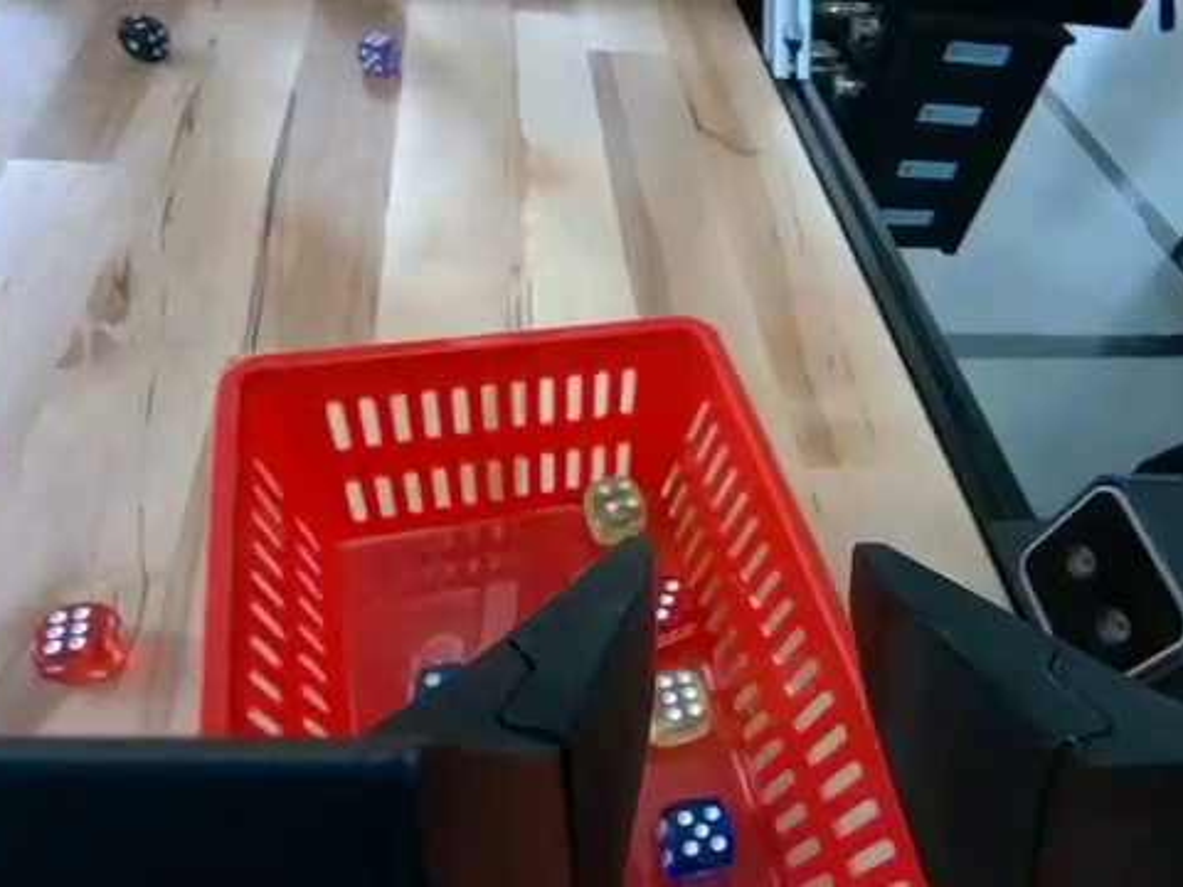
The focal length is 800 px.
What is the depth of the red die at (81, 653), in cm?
18.1
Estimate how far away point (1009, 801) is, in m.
0.066
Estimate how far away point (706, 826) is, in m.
0.167
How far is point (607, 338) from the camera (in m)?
0.197
